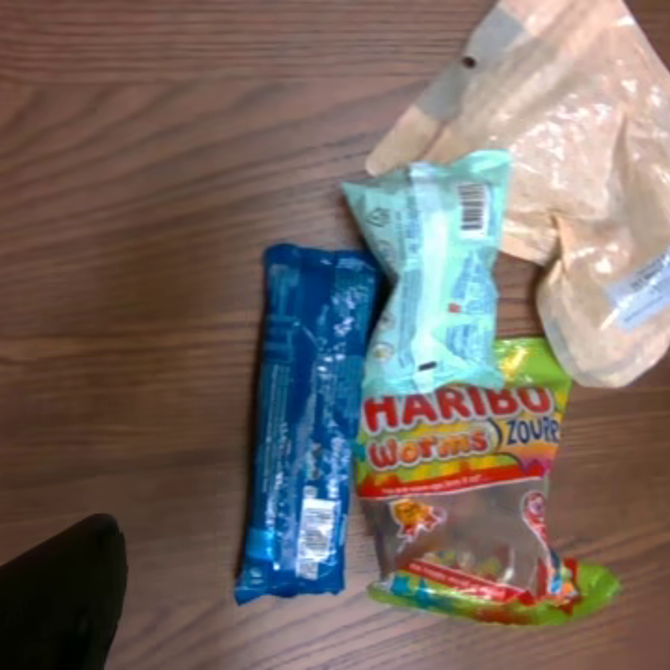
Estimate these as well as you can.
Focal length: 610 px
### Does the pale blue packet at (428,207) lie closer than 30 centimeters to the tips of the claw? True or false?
True.

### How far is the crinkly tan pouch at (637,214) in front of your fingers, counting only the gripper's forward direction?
Approx. 25.3 centimeters.

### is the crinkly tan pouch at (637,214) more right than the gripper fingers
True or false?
True.

